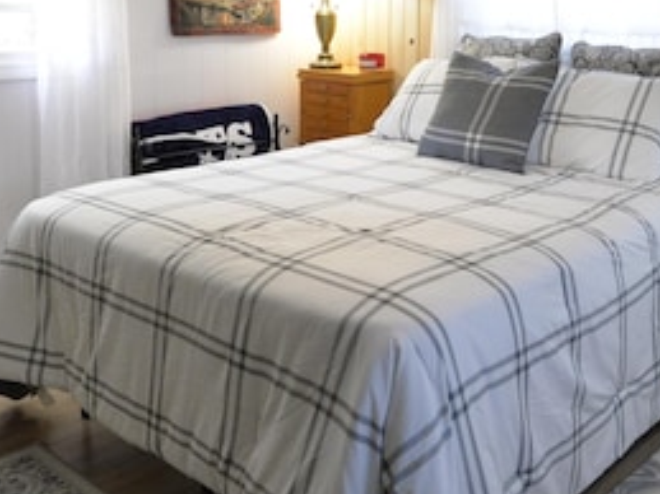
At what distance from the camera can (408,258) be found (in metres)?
1.94

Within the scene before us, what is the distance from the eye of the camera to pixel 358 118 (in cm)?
398

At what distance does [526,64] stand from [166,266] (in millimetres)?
1691

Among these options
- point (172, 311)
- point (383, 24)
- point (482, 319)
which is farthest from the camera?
point (383, 24)

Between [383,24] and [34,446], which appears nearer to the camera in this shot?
[34,446]

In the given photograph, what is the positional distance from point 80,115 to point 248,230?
5.16 feet

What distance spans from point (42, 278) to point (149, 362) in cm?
55

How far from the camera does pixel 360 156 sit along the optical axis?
10.4 ft

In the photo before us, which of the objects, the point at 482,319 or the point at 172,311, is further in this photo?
the point at 172,311

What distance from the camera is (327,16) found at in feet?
13.3

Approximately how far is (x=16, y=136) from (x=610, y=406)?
2510mm

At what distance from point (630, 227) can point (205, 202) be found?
125 cm

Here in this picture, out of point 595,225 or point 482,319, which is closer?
point 482,319

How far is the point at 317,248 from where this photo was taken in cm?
204

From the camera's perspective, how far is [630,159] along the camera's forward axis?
2739 mm

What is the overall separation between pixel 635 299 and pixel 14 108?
98.7 inches

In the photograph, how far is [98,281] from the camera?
228 centimetres

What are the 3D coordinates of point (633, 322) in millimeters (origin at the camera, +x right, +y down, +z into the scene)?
(839, 203, 2206)

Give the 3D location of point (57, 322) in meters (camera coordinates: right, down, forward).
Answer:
(-0.78, 0.20, 2.48)

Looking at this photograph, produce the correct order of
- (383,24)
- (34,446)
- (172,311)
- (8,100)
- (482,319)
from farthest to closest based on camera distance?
(383,24), (8,100), (34,446), (172,311), (482,319)

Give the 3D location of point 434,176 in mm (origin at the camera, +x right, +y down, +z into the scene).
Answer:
(371, -251, 2809)

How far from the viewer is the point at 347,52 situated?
436 cm

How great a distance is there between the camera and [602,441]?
215 cm
